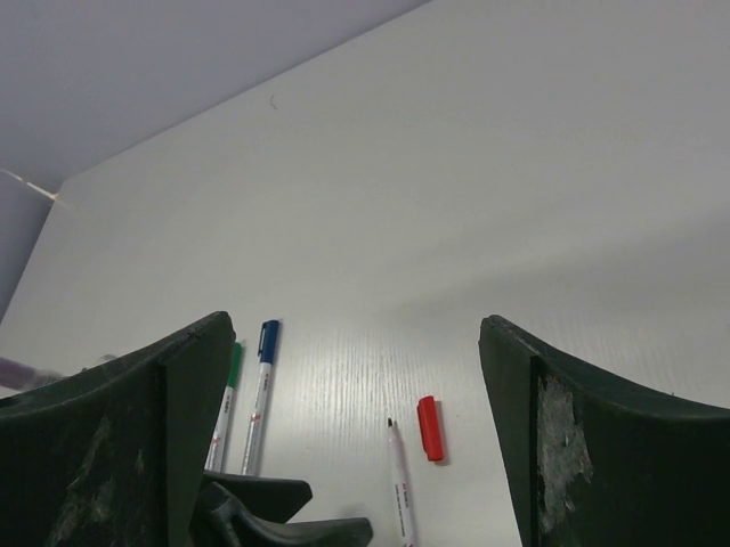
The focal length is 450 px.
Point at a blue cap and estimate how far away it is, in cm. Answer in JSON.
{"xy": [269, 329], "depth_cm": 40.8}
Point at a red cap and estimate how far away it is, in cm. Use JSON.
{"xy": [427, 405], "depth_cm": 31.0}
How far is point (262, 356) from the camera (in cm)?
39.8
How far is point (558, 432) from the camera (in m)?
0.09
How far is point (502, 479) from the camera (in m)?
0.28
